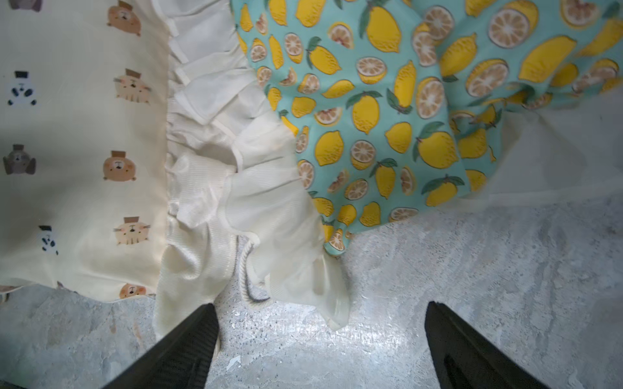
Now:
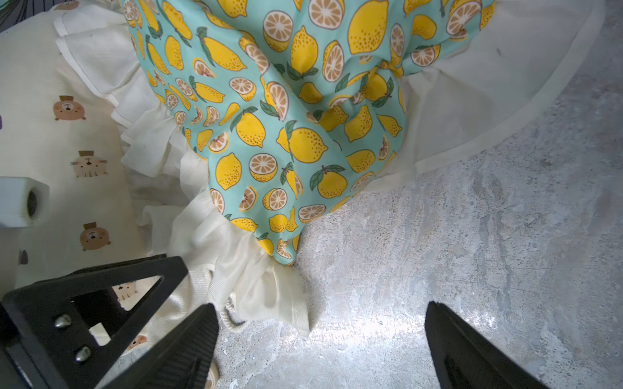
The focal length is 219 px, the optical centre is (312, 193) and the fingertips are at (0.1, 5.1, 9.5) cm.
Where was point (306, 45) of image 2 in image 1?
[465, 52]
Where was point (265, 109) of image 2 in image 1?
[389, 99]
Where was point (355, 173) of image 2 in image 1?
[468, 190]
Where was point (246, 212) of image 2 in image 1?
[331, 194]
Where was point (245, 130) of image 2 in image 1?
[360, 112]
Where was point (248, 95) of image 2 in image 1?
[370, 78]
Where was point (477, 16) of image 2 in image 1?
[604, 81]
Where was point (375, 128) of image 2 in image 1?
[487, 153]
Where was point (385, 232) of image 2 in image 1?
[442, 251]
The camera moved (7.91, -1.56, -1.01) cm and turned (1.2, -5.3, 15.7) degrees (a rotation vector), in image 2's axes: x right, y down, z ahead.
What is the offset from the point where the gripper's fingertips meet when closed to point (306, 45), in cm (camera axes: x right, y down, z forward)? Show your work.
In image 1: (465, 52)
Lens distortion: small
Without the rotation = (465, 52) rotated by (-1.2, 5.3, -15.7) degrees = (447, 9)
Parallax in x = 447 - 306 = 141 px
Pixels from centre = 447 - 312 = 135 px
Depth = (focal length * move right - pixels from centre * move ahead) / parallax = (219 * 7.91 - 135 * (-1.01)) / 141 = (1732.29 - (-136.35)) / 141 = 1868.64 / 141 = 13.3 cm
Right of the camera: about -0.4 cm
Down from the camera: about -8.4 cm
Offset = (right, down, depth) - fingertips = (-0.4, -8.4, 13.3) - (0.1, 5.1, 9.5) = (-0.5, -13.5, 3.8) cm
Between the fingers? no
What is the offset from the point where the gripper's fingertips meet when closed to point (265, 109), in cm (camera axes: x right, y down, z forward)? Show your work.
In image 1: (389, 99)
Lens distortion: small
Without the rotation = (389, 99) rotated by (-1.2, 5.3, -15.7) degrees = (383, 81)
Parallax in x = 383 - 265 = 118 px
Pixels from centre = 383 - 312 = 71 px
Depth = (focal length * move right - pixels from centre * move ahead) / parallax = (219 * 7.91 - 71 * (-1.01)) / 118 = (1732.29 - (-71.71)) / 118 = 1804 / 118 = 15.3 cm
Right of the camera: about -3.3 cm
Down from the camera: about -5.5 cm
Offset = (right, down, depth) - fingertips = (-3.3, -5.5, 15.3) - (0.1, 5.1, 9.5) = (-3.4, -10.6, 5.8) cm
Between the fingers? no
